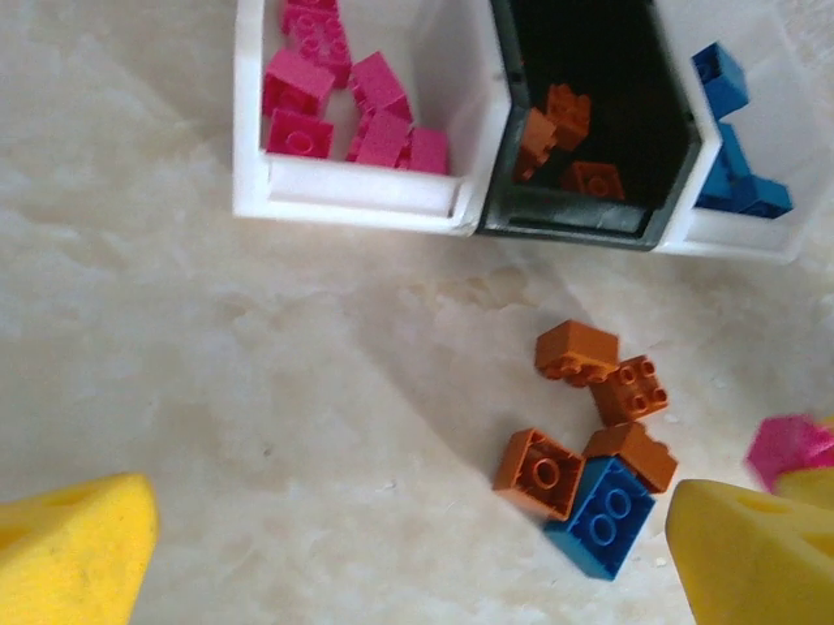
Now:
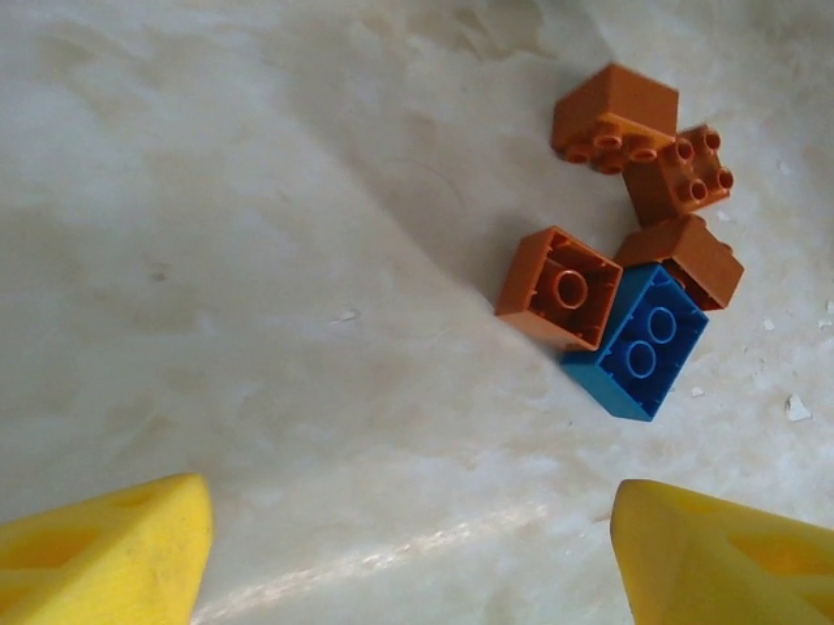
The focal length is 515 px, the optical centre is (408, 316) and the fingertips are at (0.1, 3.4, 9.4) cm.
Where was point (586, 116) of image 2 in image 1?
[556, 351]
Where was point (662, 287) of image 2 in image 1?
[616, 474]
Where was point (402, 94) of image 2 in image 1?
[431, 333]
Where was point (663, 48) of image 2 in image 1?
[616, 299]
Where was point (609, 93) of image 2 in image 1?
[568, 338]
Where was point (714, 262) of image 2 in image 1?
[653, 457]
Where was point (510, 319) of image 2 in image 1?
[502, 494]
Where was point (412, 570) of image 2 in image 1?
out of view
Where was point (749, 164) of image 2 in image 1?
[690, 379]
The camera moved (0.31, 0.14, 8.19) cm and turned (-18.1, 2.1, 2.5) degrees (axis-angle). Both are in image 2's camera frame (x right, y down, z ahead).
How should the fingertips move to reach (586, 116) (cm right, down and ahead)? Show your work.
Match in image 1: (556, 351)
Lens distortion: small
With the camera's turn undone = (556, 351) rotated by (18.1, -2.1, -2.5) degrees = (538, 180)
Disparity in y = 180 - 116 = 64 px
Pixels from centre = 180 - 316 = -136 px
Depth = (focal length * move down - pixels from centre * move ahead) / disparity = (515 * 0.14 - (-136) * 8.19) / 64 = (72.1 - (-1113.84)) / 64 = 1185.94 / 64 = 18.5 cm
Right of the camera = (x - centre x) * depth / focal length = (586 - 408) * 18.5 / 515 = 6.4 cm
Down from the camera = (y - centre y) * depth / focal length = (116 - 316) * 18.5 / 515 = -7.2 cm
Offset = (right, down, depth) - fingertips = (6.4, -7.2, 18.5) - (0.1, 3.4, 9.4) = (6.3, -10.6, 9.1) cm
Would closing now pinch that exact spot? no
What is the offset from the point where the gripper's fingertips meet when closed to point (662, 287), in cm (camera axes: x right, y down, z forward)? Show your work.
Match in image 1: (616, 474)
Lens distortion: small
With the camera's turn undone = (616, 474) rotated by (18.1, -2.1, -2.5) degrees = (589, 297)
Disparity in x = 589 - 662 = -73 px
Pixels from centre = 589 - 408 = 181 px
Depth = (focal length * move right - pixels from centre * move ahead) / disparity = (515 * 0.31 - 181 * 8.19) / (-73) = (159.65 - 1482.39) / (-73) = -1322.74 / (-73) = 18.1 cm
Right of the camera = (x - centre x) * depth / focal length = (662 - 408) * 18.1 / 515 = 8.9 cm
Down from the camera = (y - centre y) * depth / focal length = (287 - 316) * 18.1 / 515 = -1.0 cm
Offset = (right, down, depth) - fingertips = (8.9, -1.0, 18.1) - (0.1, 3.4, 9.4) = (8.8, -4.4, 8.7) cm
Would closing now pinch that exact spot? no
